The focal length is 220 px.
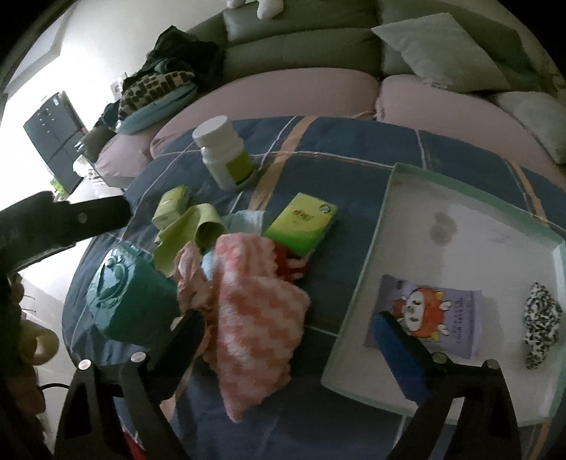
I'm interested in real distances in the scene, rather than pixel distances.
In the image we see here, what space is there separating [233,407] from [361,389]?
0.306 ft

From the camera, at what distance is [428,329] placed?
0.424 feet

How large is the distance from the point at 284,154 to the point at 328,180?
0.293 ft

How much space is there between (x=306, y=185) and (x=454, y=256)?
182mm

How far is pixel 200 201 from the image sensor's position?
288mm

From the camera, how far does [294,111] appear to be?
0.411m

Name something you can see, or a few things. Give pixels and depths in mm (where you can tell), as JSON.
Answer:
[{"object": "white tray", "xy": [374, 249]}, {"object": "teal wipes pack", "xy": [127, 294], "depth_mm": 133}, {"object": "leopard-print scrunchie", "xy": [541, 326]}, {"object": "pink-and-white checked cloth", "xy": [255, 311], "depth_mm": 129}, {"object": "purple cartoon packet", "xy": [432, 315], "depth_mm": 133}]

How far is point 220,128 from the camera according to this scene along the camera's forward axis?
0.210 metres

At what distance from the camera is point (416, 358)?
0.212 feet

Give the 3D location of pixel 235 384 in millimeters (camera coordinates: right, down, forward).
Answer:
(-32, 85, 115)

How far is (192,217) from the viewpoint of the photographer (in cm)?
26.3

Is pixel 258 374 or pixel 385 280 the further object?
pixel 385 280

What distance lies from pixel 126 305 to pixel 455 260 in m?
0.289

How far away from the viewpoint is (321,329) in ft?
0.546

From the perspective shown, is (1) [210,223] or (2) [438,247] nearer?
(2) [438,247]

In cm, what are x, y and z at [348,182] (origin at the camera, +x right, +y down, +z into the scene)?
(7.3, -7.9, 24.0)

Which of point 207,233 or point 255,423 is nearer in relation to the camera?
point 255,423

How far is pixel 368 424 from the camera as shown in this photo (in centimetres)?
11.5
